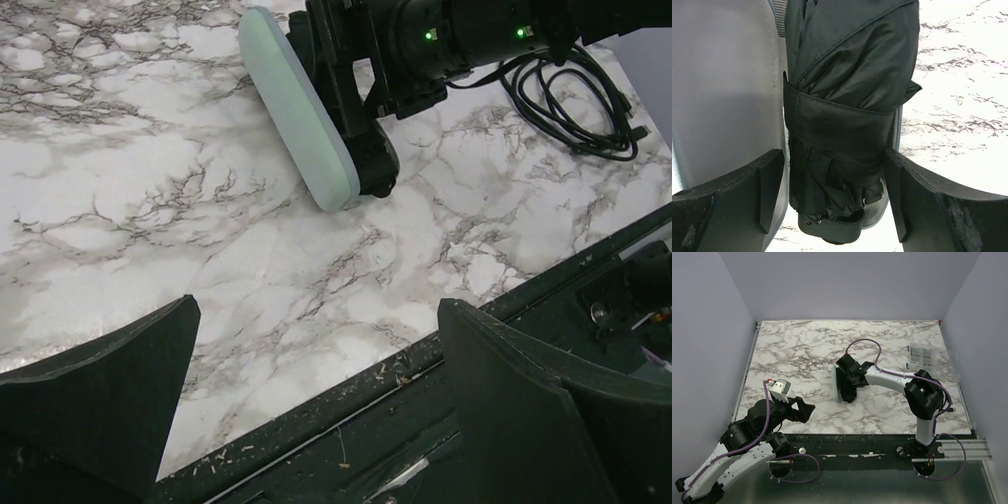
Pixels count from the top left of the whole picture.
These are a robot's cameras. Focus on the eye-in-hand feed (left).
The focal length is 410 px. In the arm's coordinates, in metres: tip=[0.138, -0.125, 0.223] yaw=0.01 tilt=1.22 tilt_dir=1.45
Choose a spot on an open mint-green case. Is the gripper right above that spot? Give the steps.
Open mint-green case: at (299, 105)
Where the gripper would land: (240, 357)
Error right in the picture ≈ 0.020 m
Error up in the picture ≈ 0.186 m
Picture right, in the arm's axes = (cos(yaw), sin(yaw)) = (cos(0.01), sin(0.01)) = (1.000, 0.010)
Picture up, in the arm's axes = (-sin(yaw), cos(yaw)) = (-0.010, 1.000)
Move = error right * picture right + error up * picture up = 0.020 * (1.000, 0.010) + 0.186 * (-0.010, 1.000) = (0.018, 0.186) m
New position = tip + move = (0.138, -0.125) + (0.018, 0.186) = (0.156, 0.061) m
Distance to move = sqrt(0.018^2 + 0.186^2) = 0.187 m
Lined up (within 0.02 m)? 0.187 >= 0.02, so no
